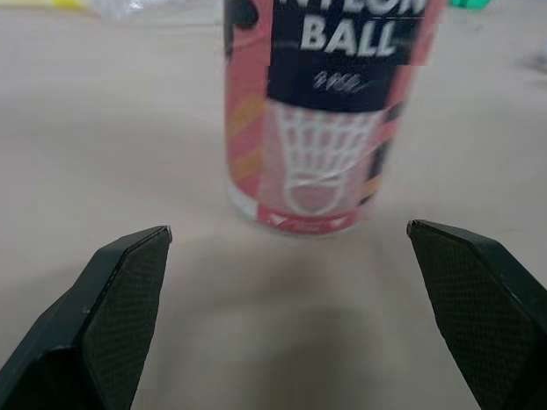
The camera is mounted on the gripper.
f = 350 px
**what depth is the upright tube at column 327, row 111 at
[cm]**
10.4 cm

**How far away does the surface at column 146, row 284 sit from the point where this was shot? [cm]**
8.1 cm

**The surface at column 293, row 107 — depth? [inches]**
4.2 in

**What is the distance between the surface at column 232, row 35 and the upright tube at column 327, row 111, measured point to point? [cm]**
3.8 cm

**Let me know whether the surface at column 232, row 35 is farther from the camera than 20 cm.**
no

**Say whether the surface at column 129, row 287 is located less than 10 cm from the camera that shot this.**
yes

